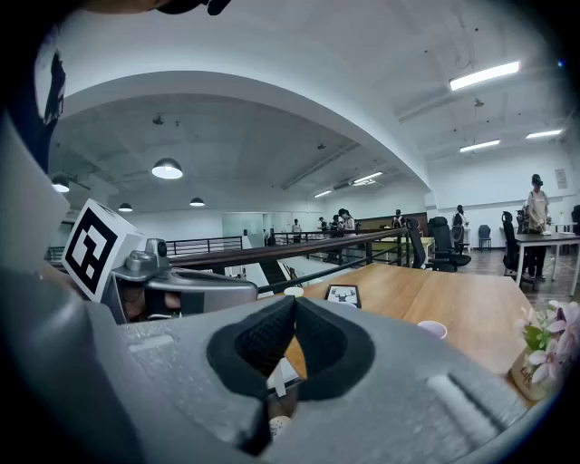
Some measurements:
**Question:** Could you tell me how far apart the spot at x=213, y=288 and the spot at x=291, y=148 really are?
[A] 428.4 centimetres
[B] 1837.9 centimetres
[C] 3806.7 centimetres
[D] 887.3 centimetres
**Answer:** [A]

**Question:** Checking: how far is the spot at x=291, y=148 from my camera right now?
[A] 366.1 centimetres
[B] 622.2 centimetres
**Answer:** [A]

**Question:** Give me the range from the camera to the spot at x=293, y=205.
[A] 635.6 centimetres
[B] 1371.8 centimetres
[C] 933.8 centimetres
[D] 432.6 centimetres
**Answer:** [A]

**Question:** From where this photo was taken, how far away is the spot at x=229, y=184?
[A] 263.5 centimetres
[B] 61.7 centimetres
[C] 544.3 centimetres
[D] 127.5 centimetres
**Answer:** [C]

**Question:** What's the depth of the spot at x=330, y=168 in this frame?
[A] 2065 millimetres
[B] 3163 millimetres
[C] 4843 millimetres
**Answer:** [C]

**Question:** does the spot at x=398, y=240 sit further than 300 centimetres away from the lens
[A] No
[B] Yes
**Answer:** [A]

